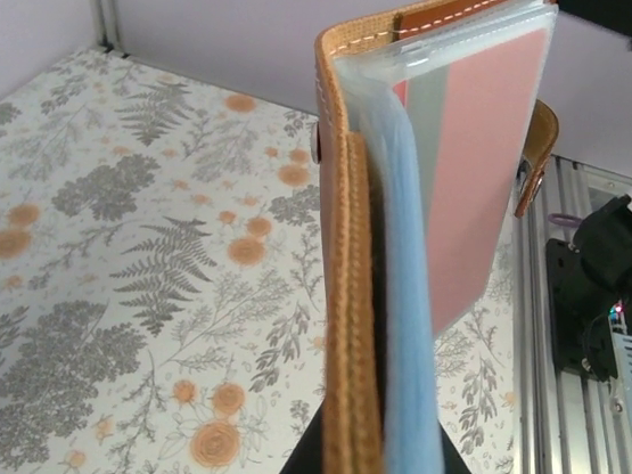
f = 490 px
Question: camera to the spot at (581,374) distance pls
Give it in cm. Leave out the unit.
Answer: 50.6

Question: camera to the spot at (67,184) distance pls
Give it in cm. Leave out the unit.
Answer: 60.3

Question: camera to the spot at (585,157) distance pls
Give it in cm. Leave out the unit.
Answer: 77.4

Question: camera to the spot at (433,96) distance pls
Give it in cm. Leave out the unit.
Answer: 10.1

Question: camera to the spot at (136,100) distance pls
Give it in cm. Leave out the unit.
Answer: 72.7

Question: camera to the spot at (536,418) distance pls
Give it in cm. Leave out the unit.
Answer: 47.2

